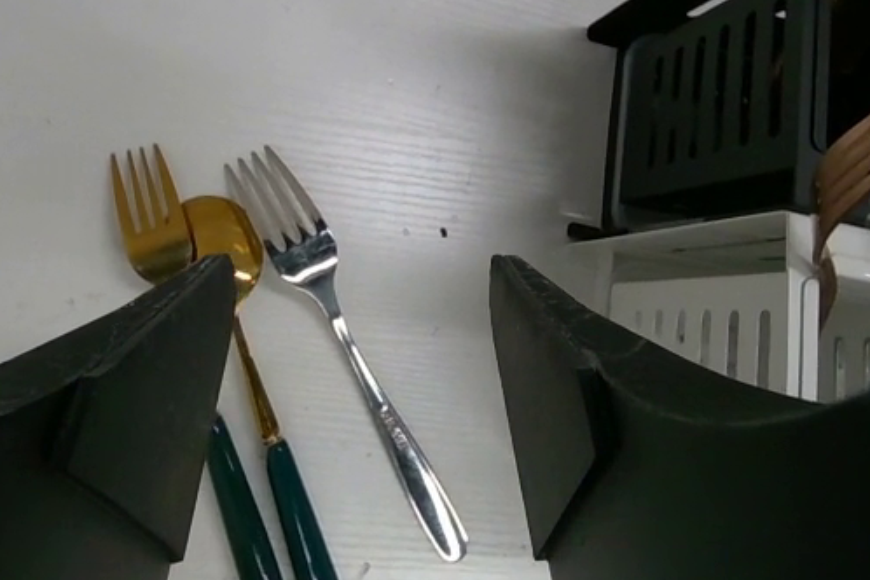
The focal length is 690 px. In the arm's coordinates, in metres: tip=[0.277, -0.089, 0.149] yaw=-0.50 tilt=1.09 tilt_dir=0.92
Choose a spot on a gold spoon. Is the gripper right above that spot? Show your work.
Gold spoon: pixel (219, 234)
Going straight down, the gripper lands at: (280, 293)
Gap right in the image ≈ -0.026 m
Gap up in the image ≈ 0.022 m
Image right, in the arm's axes = (cos(yaw), sin(yaw)) = (cos(-0.50), sin(-0.50)) = (0.878, -0.479)
Image up, in the arm's axes = (-sin(yaw), cos(yaw)) = (0.479, 0.878)
Move = gap right × image right + gap up × image up = -0.026 × (0.878, -0.479) + 0.022 × (0.479, 0.878) = (-0.012, 0.032) m
Goal = tip + move = (0.277, -0.089) + (-0.012, 0.032) = (0.265, -0.057) m
Length of the move = √((-0.012)² + 0.032²) = 0.034 m
Lined up (within 0.02 m)? 0.034 ≥ 0.02, so no
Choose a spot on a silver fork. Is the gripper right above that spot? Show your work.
Silver fork: pixel (346, 352)
Going straight down, the gripper lands at: (280, 293)
Gap right in the image ≈ 0.028 m
Gap up in the image ≈ -0.024 m
Image right, in the arm's axes = (cos(yaw), sin(yaw)) = (cos(-0.50), sin(-0.50)) = (0.878, -0.479)
Image up, in the arm's axes = (-sin(yaw), cos(yaw)) = (0.479, 0.878)
Move = gap right × image right + gap up × image up = 0.028 × (0.878, -0.479) + (-0.024) × (0.479, 0.878) = (0.013, -0.034) m
Goal = tip + move = (0.277, -0.089) + (0.013, -0.034) = (0.290, -0.123) m
Length of the move = √(0.013² + (-0.034)²) = 0.036 m
Lined up (within 0.02 m)? 0.036 ≥ 0.02, so no
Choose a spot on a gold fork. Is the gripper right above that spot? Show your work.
Gold fork: pixel (144, 212)
Going straight down, the gripper lands at: (280, 293)
Gap right in the image ≈ -0.054 m
Gap up in the image ≈ 0.031 m
Image right, in the arm's axes = (cos(yaw), sin(yaw)) = (cos(-0.50), sin(-0.50)) = (0.878, -0.479)
Image up, in the arm's axes = (-sin(yaw), cos(yaw)) = (0.479, 0.878)
Move = gap right × image right + gap up × image up = -0.054 × (0.878, -0.479) + 0.031 × (0.479, 0.878) = (-0.033, 0.053) m
Goal = tip + move = (0.277, -0.089) + (-0.033, 0.053) = (0.244, -0.036) m
Length of the move = √((-0.033)² + 0.053²) = 0.062 m
Lined up (within 0.02 m)? 0.062 ≥ 0.02, so no
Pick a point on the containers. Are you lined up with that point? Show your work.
Containers: pixel (694, 100)
Going straight down, the gripper lands at: (280, 293)
Gap right in the image ≈ 0.152 m
Gap up in the image ≈ 0.073 m
Image right, in the arm's axes = (cos(yaw), sin(yaw)) = (cos(-0.50), sin(-0.50)) = (0.878, -0.479)
Image up, in the arm's axes = (-sin(yaw), cos(yaw)) = (0.479, 0.878)
Move = gap right × image right + gap up × image up = 0.152 × (0.878, -0.479) + 0.073 × (0.479, 0.878) = (0.168, -0.009) m
Goal = tip + move = (0.277, -0.089) + (0.168, -0.009) = (0.445, -0.098) m
Length of the move = √(0.168² + (-0.009)²) = 0.168 m
Lined up (within 0.02 m)? 0.168 ≥ 0.02, so no
